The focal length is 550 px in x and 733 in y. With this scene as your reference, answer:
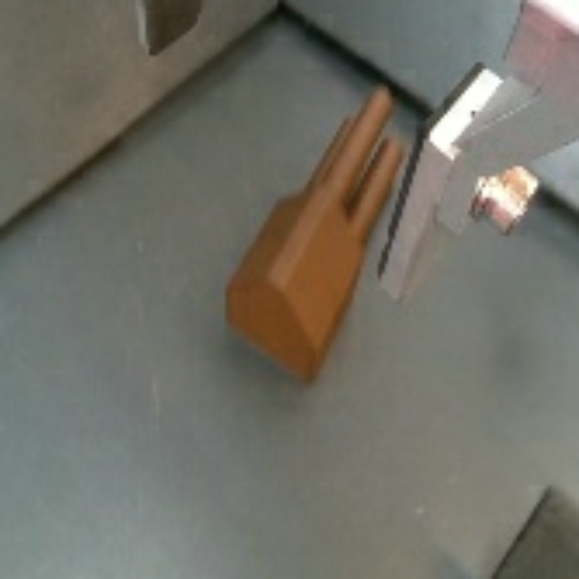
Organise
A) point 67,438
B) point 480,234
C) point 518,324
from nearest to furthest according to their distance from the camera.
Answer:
1. point 67,438
2. point 518,324
3. point 480,234

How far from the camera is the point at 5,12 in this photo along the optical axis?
0.712 feet

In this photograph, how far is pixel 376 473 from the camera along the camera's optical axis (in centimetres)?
20.1

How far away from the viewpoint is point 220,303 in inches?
8.90

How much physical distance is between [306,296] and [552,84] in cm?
11.3

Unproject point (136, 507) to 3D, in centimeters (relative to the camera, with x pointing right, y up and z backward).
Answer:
(-5.2, -5.6, -18.6)

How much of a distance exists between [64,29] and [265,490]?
174mm

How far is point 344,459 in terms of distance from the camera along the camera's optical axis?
202 mm

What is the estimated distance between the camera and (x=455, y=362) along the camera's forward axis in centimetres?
22.5

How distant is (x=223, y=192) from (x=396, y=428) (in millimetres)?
111

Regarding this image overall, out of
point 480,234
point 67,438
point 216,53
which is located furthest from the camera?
point 216,53

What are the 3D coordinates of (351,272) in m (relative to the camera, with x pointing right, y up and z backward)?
(0.024, 0.005, -0.212)

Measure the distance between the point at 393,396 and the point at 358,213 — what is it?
5.9cm

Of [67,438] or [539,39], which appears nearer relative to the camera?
[539,39]

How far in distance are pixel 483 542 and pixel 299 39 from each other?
0.22 metres

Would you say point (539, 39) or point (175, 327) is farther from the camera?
point (175, 327)

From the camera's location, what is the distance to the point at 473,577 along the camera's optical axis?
189mm

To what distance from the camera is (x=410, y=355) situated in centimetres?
22.4

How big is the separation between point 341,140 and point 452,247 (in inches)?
2.44

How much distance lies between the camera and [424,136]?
0.354 ft

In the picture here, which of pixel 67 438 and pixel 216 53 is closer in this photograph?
pixel 67 438

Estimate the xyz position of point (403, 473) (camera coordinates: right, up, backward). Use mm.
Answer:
(40, -49, -202)

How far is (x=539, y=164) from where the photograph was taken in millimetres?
260
